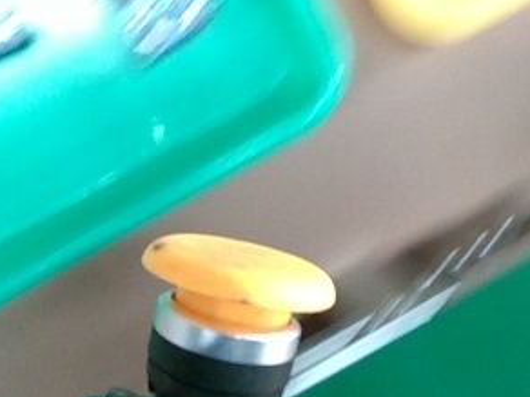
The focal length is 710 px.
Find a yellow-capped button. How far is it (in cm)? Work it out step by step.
Pixel: (236, 285)
Opposite edges: (151, 273), (332, 303)
Span in the image = sqrt((332 - 151)^2 + (303 - 273)^2) = 183 px
Actual span: about 3.6 cm
Distance = focal length * actual span / span in the image = 710 * 3.6 / 183 = 14.0 cm
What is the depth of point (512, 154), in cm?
36.3
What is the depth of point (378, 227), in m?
0.35
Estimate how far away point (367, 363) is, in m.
0.29
